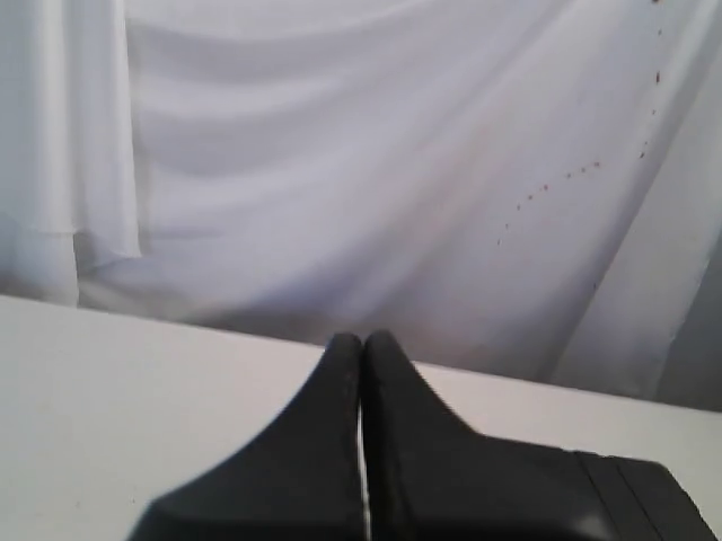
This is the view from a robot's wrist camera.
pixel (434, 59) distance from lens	76.5 centimeters
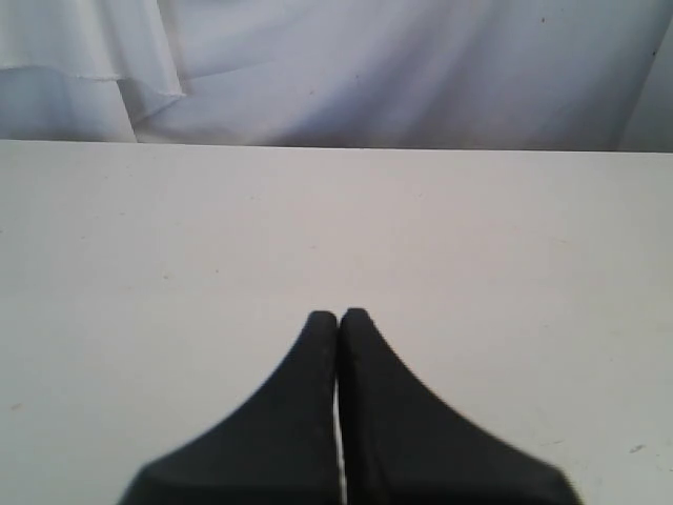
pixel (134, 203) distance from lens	55.8 centimeters
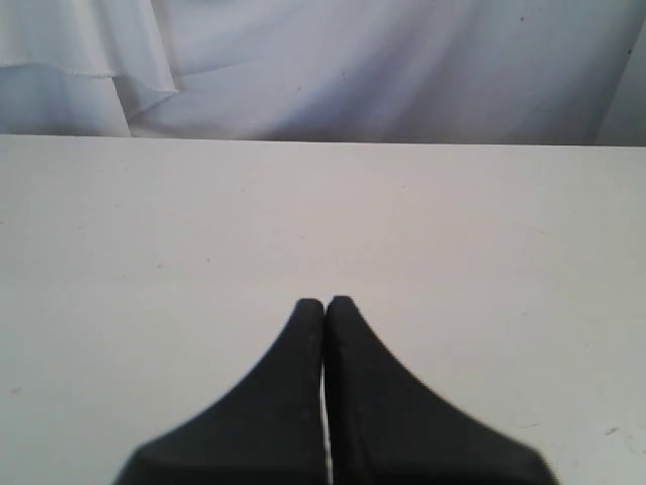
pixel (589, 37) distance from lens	79.7 centimeters
